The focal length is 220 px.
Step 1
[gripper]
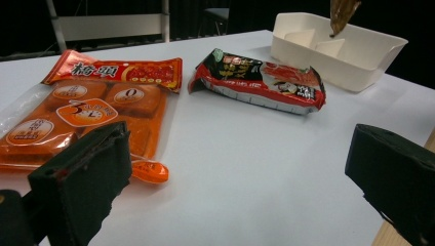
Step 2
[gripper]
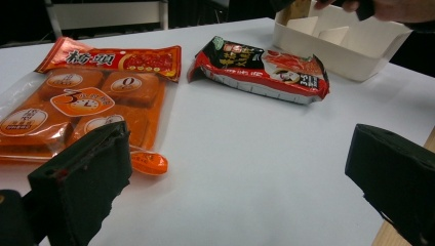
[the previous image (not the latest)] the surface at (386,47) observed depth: 452 millimeters
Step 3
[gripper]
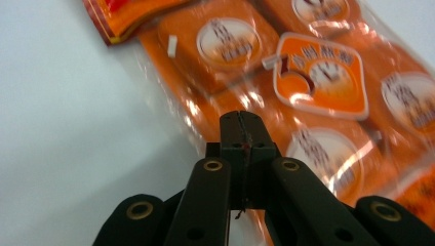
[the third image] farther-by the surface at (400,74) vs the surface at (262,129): 48 millimeters
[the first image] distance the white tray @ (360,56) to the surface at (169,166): 489 millimeters
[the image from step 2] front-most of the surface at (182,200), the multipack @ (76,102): the surface at (182,200)
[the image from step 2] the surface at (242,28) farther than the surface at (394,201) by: 525 millimeters
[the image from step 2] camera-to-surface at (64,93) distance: 237 millimeters
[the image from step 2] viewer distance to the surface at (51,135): 187 millimeters
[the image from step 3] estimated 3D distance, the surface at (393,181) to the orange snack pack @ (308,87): 56 millimeters
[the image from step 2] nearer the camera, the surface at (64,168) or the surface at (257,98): the surface at (64,168)
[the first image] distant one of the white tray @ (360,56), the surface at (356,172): the white tray @ (360,56)
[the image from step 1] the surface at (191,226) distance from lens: 176 millimeters
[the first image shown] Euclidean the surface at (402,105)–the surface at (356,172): 442 millimeters
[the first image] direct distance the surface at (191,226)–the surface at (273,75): 265 millimeters
